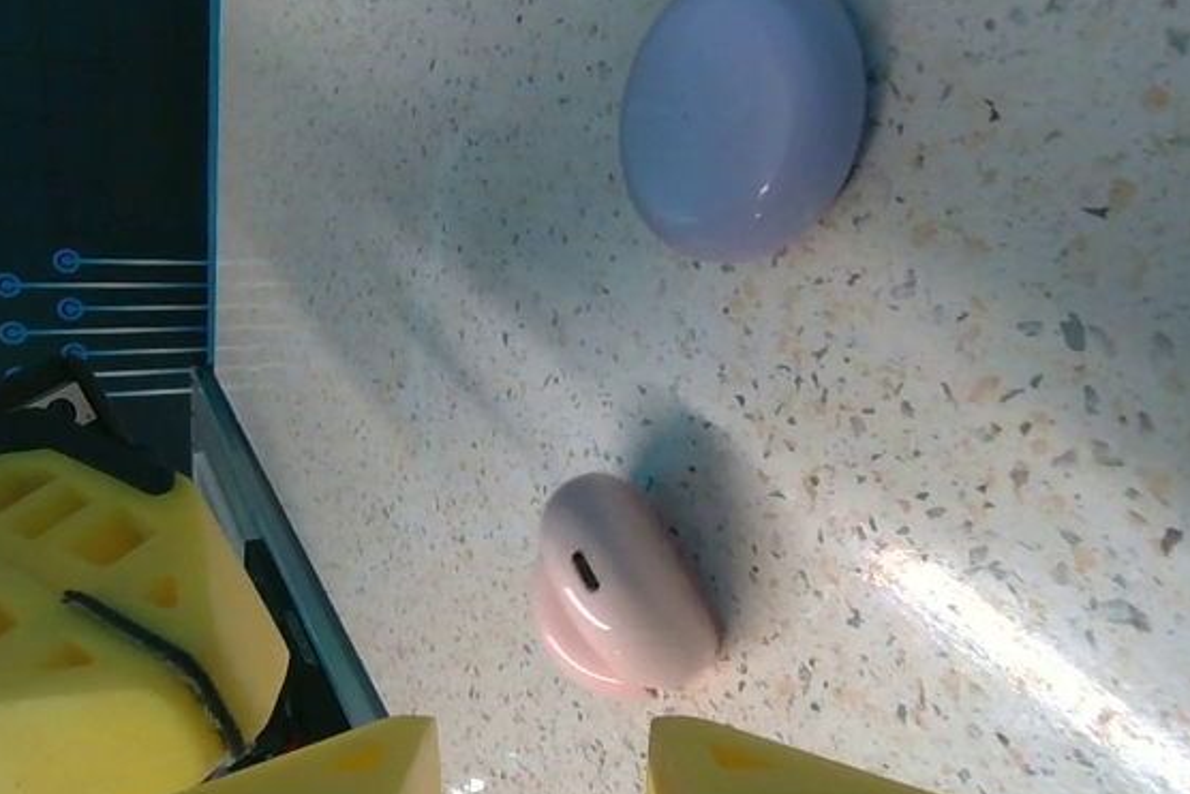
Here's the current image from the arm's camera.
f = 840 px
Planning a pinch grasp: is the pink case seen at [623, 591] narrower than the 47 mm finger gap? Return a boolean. True
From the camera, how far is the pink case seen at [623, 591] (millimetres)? 168 mm.
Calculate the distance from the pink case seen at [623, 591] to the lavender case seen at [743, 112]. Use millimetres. 91 mm.
